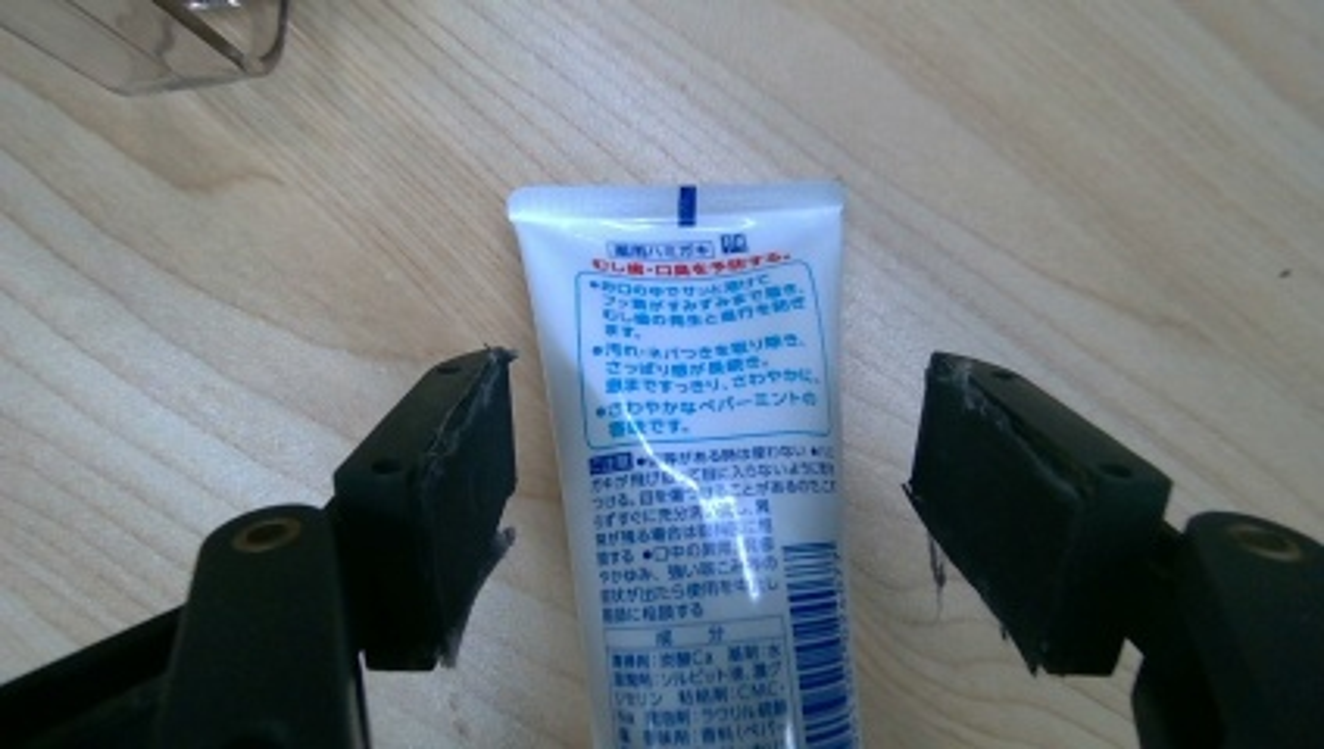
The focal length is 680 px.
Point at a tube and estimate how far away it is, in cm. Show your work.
Position in the image: (688, 313)
Edge pixels: (559, 470), (839, 462)
Size in the image = √((839 - 559)² + (470 - 462)²) = 280 px
True size ≈ 4.4 cm
Distance from the camera = focal length × true size / size in the image = 680 × 4.4 / 280 = 10.7 cm
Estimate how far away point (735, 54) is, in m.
0.139
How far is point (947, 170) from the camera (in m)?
0.139
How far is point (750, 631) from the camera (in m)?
0.095
